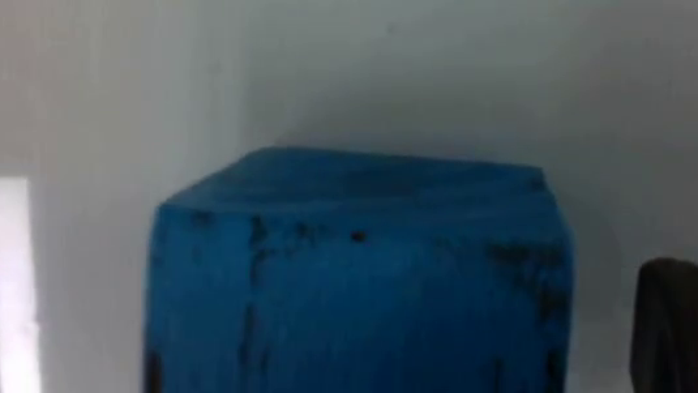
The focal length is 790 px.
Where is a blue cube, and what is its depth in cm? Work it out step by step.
Pixel: (311, 269)
Endpoints: (149, 270), (572, 270)
Apparent size = 572 − 149 = 423 px
True size ≈ 4.9 cm
Distance = focal length × true size ÷ apparent size = 790 × 4.9 ÷ 423 = 9.2 cm
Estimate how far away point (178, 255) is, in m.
0.094
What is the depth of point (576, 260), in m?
0.138
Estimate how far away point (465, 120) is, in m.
0.139
